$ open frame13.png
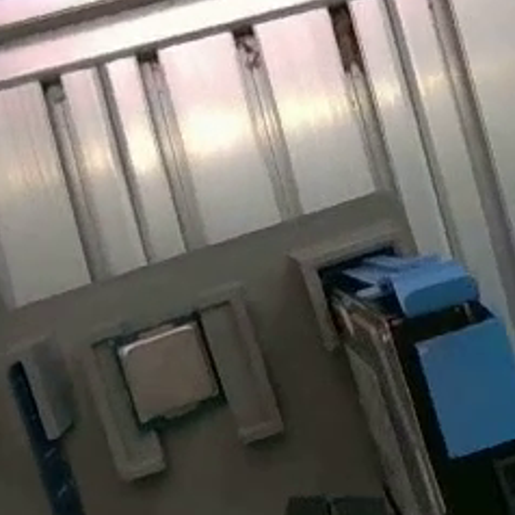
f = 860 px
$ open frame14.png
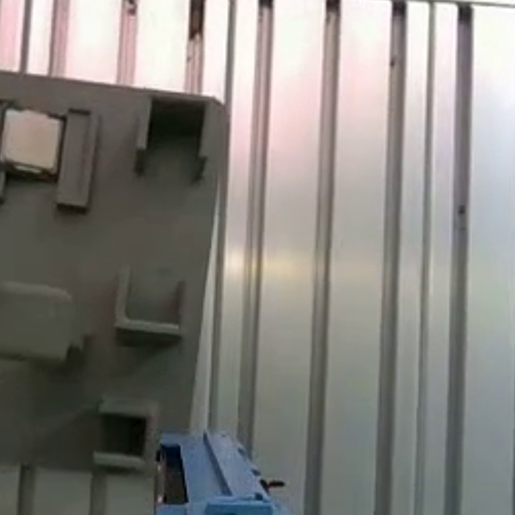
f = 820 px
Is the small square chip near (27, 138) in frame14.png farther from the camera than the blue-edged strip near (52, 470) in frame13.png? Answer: Yes.
